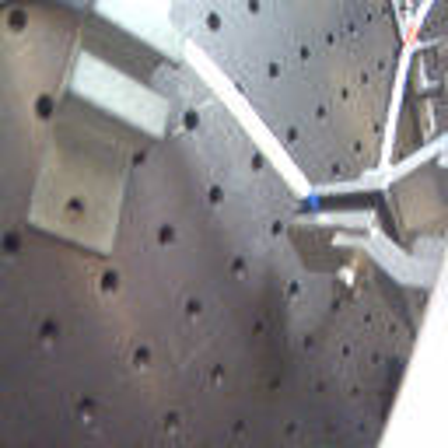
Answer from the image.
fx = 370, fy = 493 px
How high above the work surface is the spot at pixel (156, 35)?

Approximately 0.028 meters.

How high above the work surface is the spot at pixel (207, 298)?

Approximately 0.000 meters.

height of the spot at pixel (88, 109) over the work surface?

Approximately 0.023 meters.

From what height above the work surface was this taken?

Approximately 0.121 meters.

